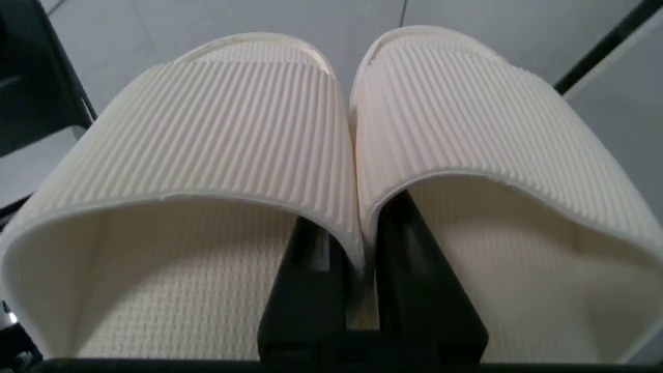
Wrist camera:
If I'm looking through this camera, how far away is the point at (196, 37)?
0.810 m
